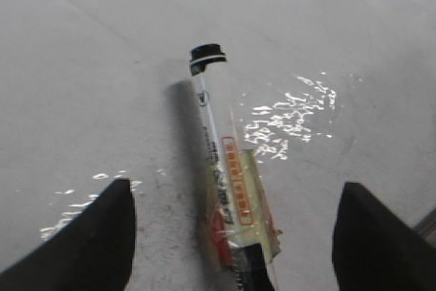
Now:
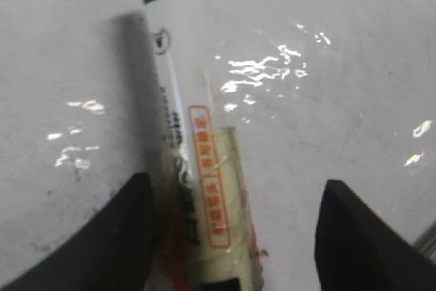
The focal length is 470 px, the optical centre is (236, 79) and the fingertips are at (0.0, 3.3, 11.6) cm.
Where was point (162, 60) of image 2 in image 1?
[204, 110]
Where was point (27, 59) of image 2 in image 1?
[125, 115]
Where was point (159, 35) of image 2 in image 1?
[202, 95]
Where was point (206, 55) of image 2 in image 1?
[231, 104]
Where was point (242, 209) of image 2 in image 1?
[259, 200]
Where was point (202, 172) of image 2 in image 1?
[231, 178]
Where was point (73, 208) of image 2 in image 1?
[155, 205]
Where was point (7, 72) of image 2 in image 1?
[115, 123]
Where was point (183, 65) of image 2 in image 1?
[217, 112]
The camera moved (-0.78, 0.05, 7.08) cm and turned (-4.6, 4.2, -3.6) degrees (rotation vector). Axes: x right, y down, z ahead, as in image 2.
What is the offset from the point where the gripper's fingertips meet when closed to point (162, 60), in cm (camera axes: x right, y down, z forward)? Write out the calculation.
In image 1: (204, 110)
Lens distortion: small
Without the rotation = (204, 110) rotated by (4.6, -4.2, 3.6) degrees = (169, 69)
Parallax in y = 69 - 60 = 9 px, too small to triangulate
Estimated depth ~ 11.0 cm
Right of the camera = (x - centre x) * depth / focal length = (162 - 236) * 11.0 / 470 = -1.7 cm
Down from the camera = (y - centre y) * depth / focal length = (60 - 79) * 11.0 / 470 = -0.4 cm
Offset = (right, down, depth) - fingertips = (-1.7, -0.4, 11.0) - (0.0, 3.3, 11.6) = (-1.7, -3.7, -0.6) cm
Would the fingertips close on that exact spot? no
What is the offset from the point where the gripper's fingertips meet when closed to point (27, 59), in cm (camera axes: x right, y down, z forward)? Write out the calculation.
In image 1: (125, 115)
Lens distortion: small
Without the rotation = (125, 115) rotated by (4.6, -4.2, 3.6) degrees = (87, 69)
Parallax in x = 87 - 27 = 60 px
Pixels from centre = 87 - 236 = -149 px
Depth = (focal length * move right - pixels from centre * move ahead) / parallax = (470 * (-0.78) - (-149) * 7.08) / 60 = (-366.6 - (-1054.92)) / 60 = 688.32 / 60 = 11.5 cm
Right of the camera = (x - centre x) * depth / focal length = (27 - 236) * 11.5 / 470 = -5.1 cm
Down from the camera = (y - centre y) * depth / focal length = (59 - 79) * 11.5 / 470 = -0.5 cm
Offset = (right, down, depth) - fingertips = (-5.1, -0.5, 11.5) - (0.0, 3.3, 11.6) = (-5.1, -3.8, -0.1) cm
Would the fingertips close on that exact spot? no
